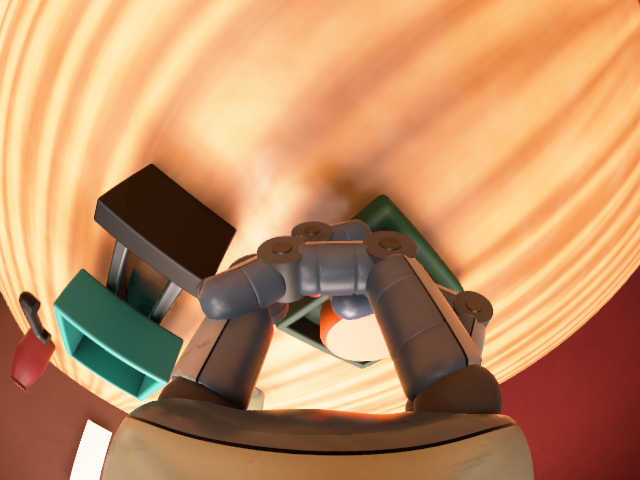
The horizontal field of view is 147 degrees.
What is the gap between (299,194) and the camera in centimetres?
13.5

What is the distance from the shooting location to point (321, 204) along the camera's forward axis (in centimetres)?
13.8

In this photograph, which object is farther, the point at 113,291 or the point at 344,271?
the point at 113,291

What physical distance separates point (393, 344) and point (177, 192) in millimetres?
132

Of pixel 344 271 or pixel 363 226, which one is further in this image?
pixel 363 226

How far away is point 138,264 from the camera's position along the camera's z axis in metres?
0.17

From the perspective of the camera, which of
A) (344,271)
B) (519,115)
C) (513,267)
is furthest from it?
(513,267)

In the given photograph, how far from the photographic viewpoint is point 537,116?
10.0 cm

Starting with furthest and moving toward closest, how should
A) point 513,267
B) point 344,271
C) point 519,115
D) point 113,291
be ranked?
point 513,267, point 113,291, point 519,115, point 344,271

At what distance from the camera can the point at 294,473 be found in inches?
0.80

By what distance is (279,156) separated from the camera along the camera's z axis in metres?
0.12

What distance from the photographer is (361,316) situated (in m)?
0.09

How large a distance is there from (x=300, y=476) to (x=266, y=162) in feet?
0.42

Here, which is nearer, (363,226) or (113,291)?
(363,226)

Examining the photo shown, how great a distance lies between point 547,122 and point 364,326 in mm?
179

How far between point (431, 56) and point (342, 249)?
107 millimetres

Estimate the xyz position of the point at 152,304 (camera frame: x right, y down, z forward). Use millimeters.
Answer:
(-158, 61, 193)

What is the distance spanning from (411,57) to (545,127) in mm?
104

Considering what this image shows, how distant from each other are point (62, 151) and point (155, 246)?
141 mm

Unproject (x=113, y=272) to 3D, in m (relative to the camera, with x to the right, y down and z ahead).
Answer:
(-0.144, 0.023, 0.131)

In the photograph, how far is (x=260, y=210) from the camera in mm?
140

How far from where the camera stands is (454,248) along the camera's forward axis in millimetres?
156

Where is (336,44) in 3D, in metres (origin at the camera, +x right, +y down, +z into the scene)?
(0.008, -0.091, 0.091)
